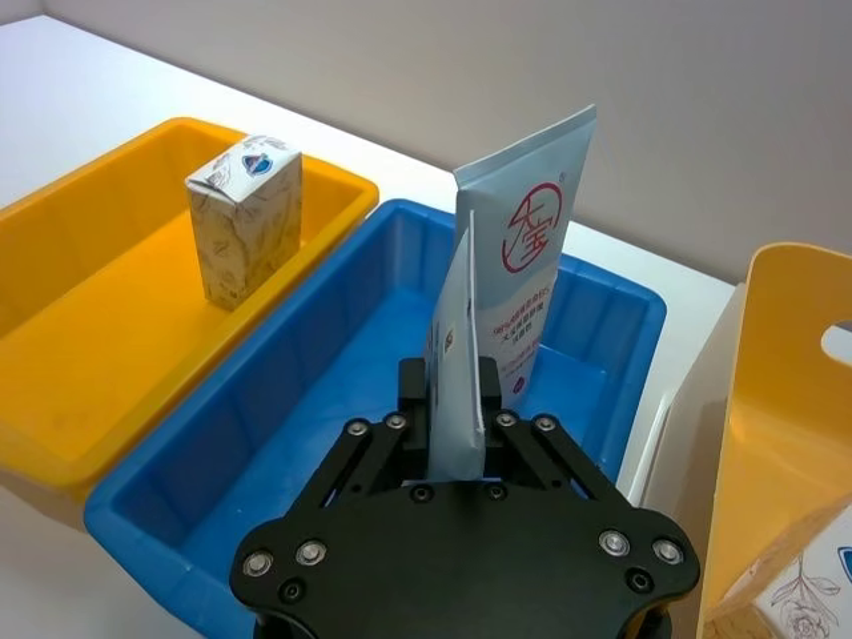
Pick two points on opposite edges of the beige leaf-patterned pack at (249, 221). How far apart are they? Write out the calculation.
Physical span: about 6.3 cm
Endpoints: (193, 231), (301, 213)
Apparent span = sqrt((301 - 193)^2 + (231 - 213)^2) = 109 px
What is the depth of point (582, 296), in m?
0.30
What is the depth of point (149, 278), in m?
0.36
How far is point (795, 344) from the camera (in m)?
0.28
